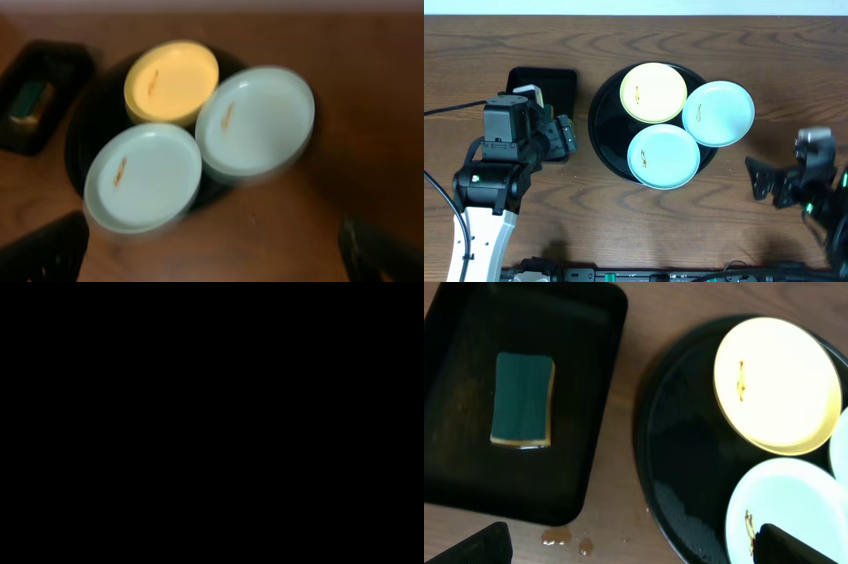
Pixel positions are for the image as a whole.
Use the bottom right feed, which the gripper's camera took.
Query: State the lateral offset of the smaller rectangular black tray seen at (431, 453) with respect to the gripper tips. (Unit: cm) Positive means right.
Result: -19.9
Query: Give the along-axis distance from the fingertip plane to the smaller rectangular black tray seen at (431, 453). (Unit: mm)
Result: 180
